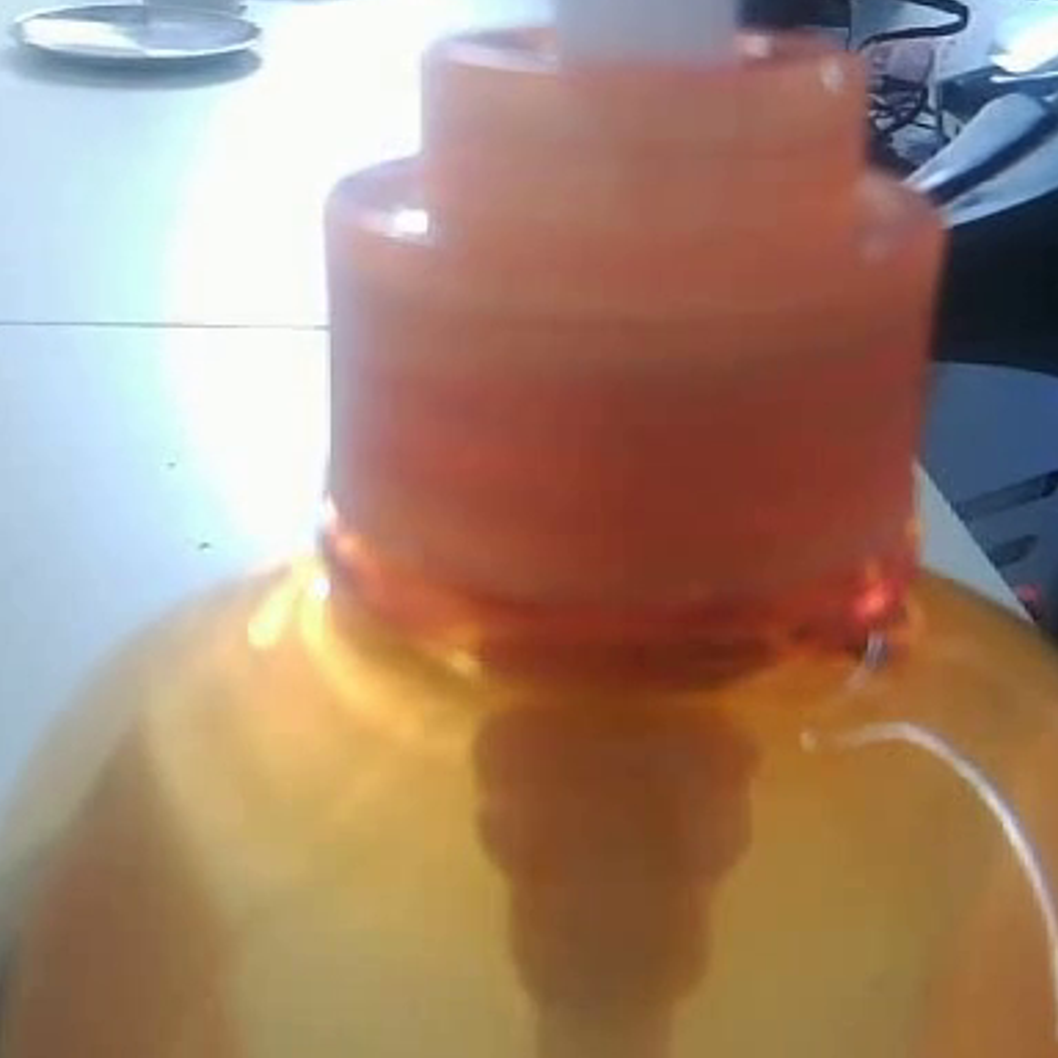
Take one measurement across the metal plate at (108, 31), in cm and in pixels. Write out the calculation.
True size: about 18.3 cm
Edges: (12, 34), (257, 34)
Size in the image = 257 - 12 = 245 px
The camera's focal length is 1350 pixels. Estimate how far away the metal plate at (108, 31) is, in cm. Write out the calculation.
Depth = focal length * true size / size in the image = 1350 * 18.3 / 245 = 100.8 cm
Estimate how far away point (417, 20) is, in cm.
123.1
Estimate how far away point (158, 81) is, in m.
1.003
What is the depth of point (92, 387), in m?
0.592
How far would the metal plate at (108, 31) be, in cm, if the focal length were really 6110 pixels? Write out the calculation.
Depth = focal length * true size / size in the image = 6110 * 18.3 / 245 = 456.4 cm
